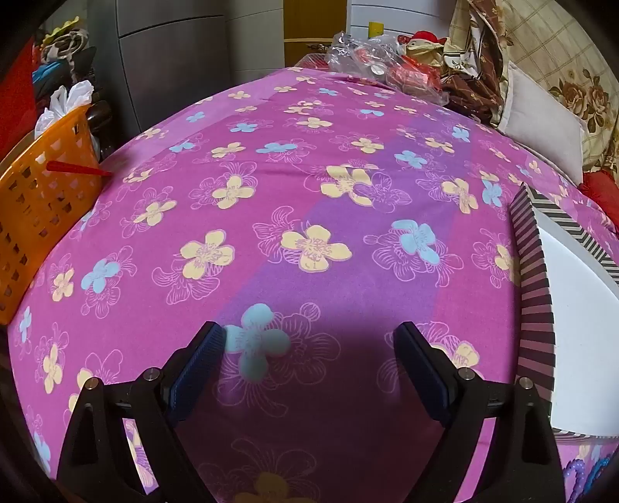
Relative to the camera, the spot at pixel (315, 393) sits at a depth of 10.0cm.
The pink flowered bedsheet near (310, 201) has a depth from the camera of 18.0cm.
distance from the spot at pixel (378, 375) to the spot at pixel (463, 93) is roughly 81.5cm
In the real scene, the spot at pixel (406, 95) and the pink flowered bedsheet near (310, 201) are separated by 51.9cm, point to point.
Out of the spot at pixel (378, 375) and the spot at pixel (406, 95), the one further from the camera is the spot at pixel (406, 95).
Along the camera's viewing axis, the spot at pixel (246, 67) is 106.6cm out.
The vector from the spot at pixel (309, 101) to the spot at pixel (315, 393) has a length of 41.9cm.
